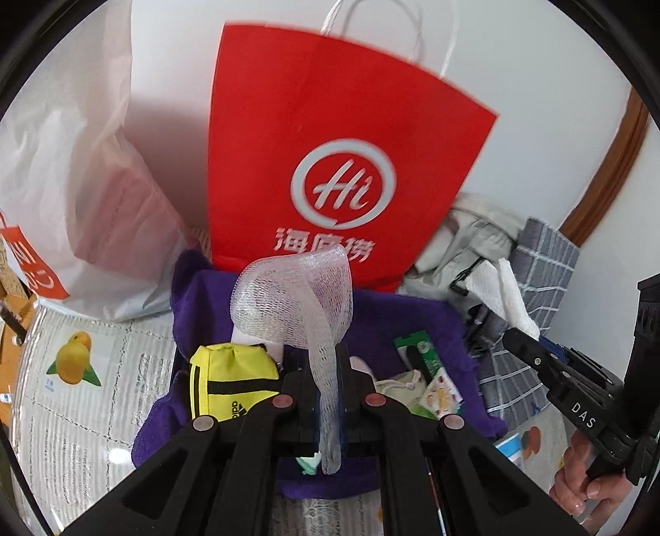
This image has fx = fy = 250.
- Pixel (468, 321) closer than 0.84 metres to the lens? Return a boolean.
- True
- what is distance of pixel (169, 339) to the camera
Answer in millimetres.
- 226 millimetres.
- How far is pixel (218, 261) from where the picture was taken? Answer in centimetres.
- 25.3 centimetres.
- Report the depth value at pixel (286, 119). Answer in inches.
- 5.8 inches.
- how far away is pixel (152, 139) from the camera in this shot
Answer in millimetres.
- 217 millimetres.
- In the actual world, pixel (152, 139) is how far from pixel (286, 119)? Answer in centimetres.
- 20.8 centimetres.
